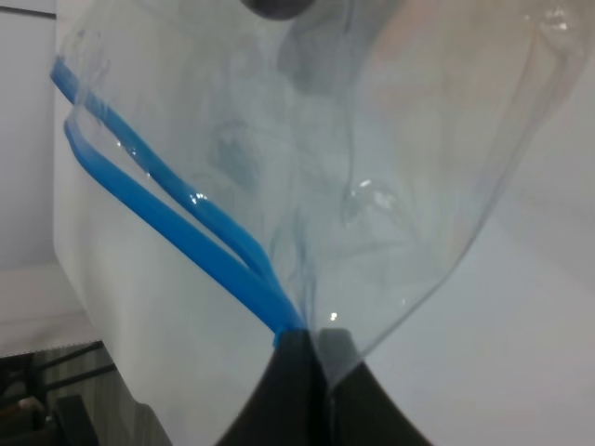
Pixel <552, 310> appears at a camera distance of 205 mm.
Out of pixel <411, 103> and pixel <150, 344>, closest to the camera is pixel <411, 103>.
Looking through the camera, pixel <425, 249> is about 259 mm away.
